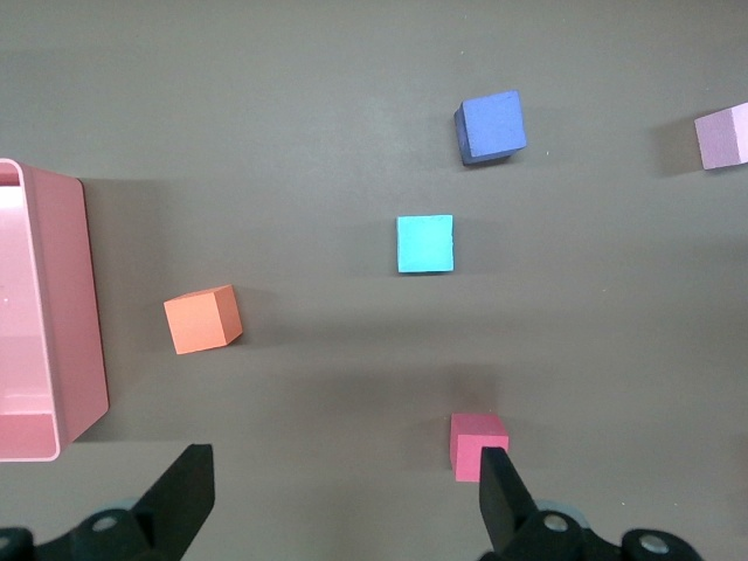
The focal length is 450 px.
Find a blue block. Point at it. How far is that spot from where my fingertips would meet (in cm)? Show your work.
Where the fingertips would meet: at (349, 456), depth: about 16.4 cm
Blue block: at (424, 236), depth: about 49.0 cm
Ahead = object depth - fingertip depth = 49.0 - 16.4 = 32.6 cm
Right of the fingertips: about 6.1 cm
Down from the fingertips: about -11.5 cm
Straight-line distance = sqrt(ahead^2 + right^2 + down^2) = sqrt(32.6^2 + 6.1^2 + (-11.5)^2) = 35.1 cm
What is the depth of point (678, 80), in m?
0.517
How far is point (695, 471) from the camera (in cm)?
58.0
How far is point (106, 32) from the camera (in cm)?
52.5
